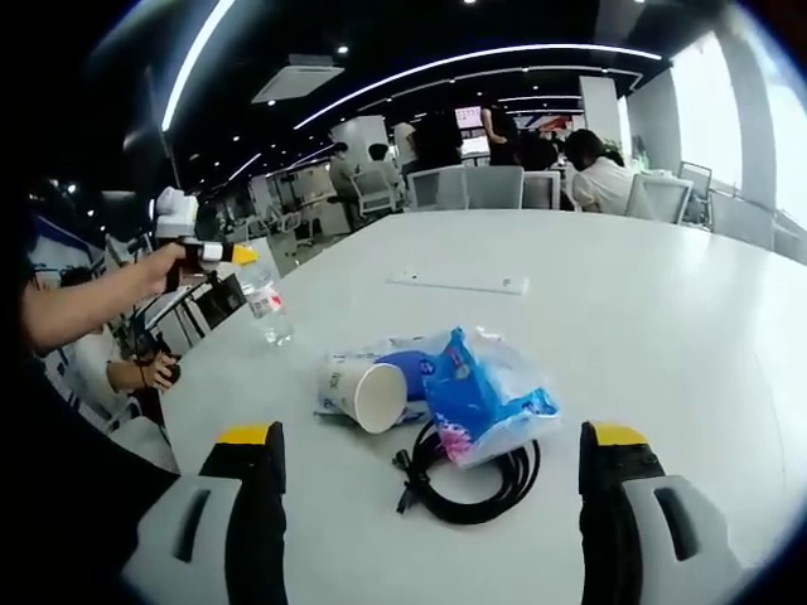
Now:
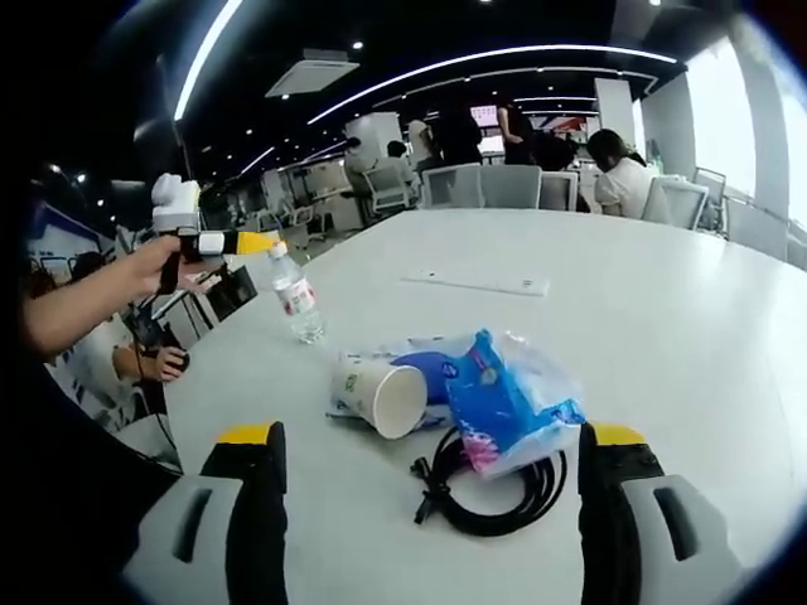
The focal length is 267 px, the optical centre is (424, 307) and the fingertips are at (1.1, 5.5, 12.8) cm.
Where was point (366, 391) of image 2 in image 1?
[348, 388]
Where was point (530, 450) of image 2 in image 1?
[501, 439]
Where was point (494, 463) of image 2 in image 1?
[467, 452]
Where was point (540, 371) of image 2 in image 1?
[510, 365]
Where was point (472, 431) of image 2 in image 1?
[446, 423]
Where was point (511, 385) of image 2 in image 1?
[481, 378]
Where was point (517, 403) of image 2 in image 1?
[486, 395]
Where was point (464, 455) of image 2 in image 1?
[441, 447]
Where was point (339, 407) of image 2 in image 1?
[326, 406]
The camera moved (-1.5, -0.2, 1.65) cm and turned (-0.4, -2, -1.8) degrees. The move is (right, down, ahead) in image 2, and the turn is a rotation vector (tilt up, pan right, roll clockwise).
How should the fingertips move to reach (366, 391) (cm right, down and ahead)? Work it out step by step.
Same point in image 1: (348, 388)
Lens distortion: too large to triangulate
Depth ≈ 22.7 cm
Right of the camera ≈ -5.2 cm
Down from the camera ≈ 7.5 cm
Offset = (right, down, depth) − fingertips = (-5.2, 7.5, 22.7) − (1.1, 5.5, 12.8) = (-6.3, 2.0, 9.9) cm
Is that point where the fingertips would close? no
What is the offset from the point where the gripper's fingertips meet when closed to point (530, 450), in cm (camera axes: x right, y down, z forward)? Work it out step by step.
Same point in image 1: (501, 439)
Lens distortion: too large to triangulate
Depth ≈ 16.5 cm
Right of the camera ≈ 7.8 cm
Down from the camera ≈ 10.5 cm
Offset = (right, down, depth) − fingertips = (7.8, 10.5, 16.5) − (1.1, 5.5, 12.8) = (6.7, 5.0, 3.7) cm
Is that point where the fingertips would close? no
